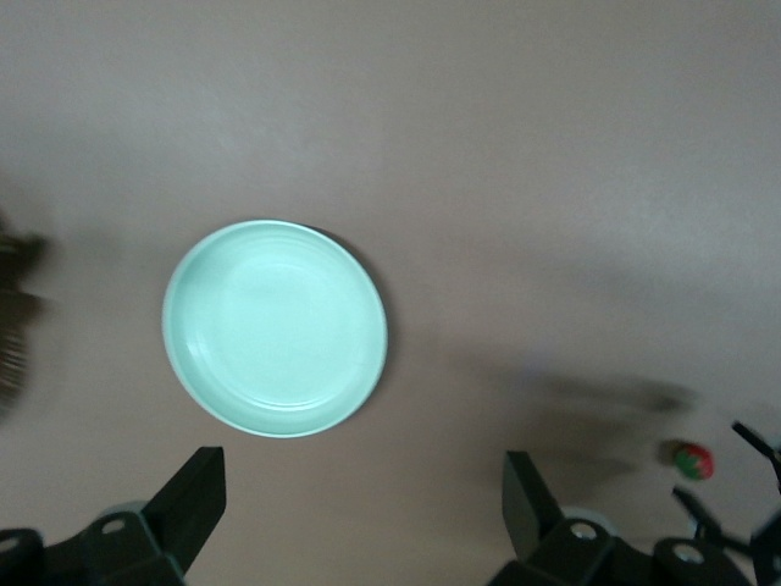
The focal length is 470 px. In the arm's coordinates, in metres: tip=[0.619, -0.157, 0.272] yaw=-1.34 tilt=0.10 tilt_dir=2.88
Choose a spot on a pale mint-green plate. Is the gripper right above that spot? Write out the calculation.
Pale mint-green plate: pixel (275, 329)
Where the gripper would land: (396, 314)
Error right in the picture ≈ -0.112 m
Error up in the picture ≈ -0.013 m
Picture right, in the arm's axes = (cos(yaw), sin(yaw)) = (cos(-1.34), sin(-1.34)) = (0.229, -0.973)
Picture up, in the arm's axes = (-sin(yaw), cos(yaw)) = (0.973, 0.229)
Move = error right × picture right + error up × picture up = -0.112 × (0.229, -0.973) + (-0.013) × (0.973, 0.229) = (-0.038, 0.106) m
Goal = tip + move = (0.619, -0.157) + (-0.038, 0.106) = (0.581, -0.051) m
Distance to move = √((-0.038)² + 0.106²) = 0.113 m
Lined up (within 0.02 m)? 0.113 ≥ 0.02, so no
